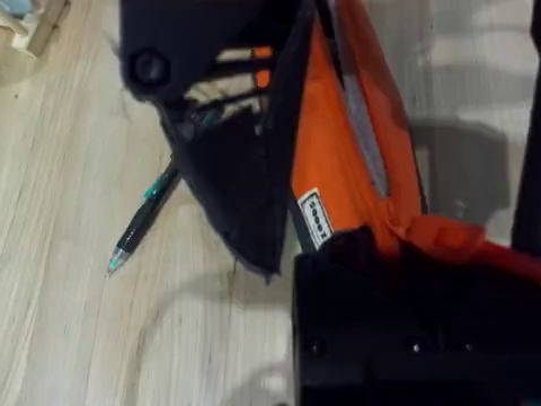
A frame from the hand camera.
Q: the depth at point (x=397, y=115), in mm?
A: 206 millimeters
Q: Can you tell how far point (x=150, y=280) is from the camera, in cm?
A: 28.4 centimeters
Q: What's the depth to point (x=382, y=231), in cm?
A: 17.6 centimeters
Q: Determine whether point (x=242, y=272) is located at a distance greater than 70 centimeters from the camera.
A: no
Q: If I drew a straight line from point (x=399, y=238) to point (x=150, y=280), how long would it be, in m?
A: 0.180 meters
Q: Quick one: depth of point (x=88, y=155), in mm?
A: 319 millimeters
